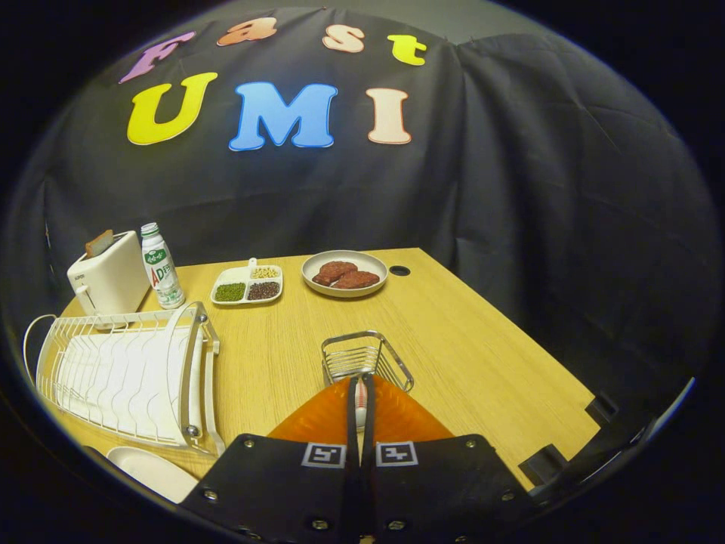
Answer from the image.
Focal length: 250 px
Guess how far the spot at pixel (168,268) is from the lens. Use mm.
371 millimeters.

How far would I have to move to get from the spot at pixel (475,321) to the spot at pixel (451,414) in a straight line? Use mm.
250 millimeters.

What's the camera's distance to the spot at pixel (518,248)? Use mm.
800 millimeters.

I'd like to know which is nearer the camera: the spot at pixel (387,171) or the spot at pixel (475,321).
The spot at pixel (475,321).

